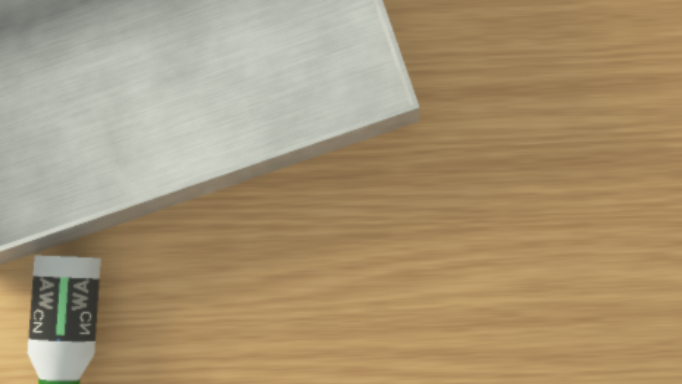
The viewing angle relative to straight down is 5°.
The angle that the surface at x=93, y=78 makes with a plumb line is 90°.
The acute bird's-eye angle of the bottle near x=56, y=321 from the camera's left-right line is 87°.
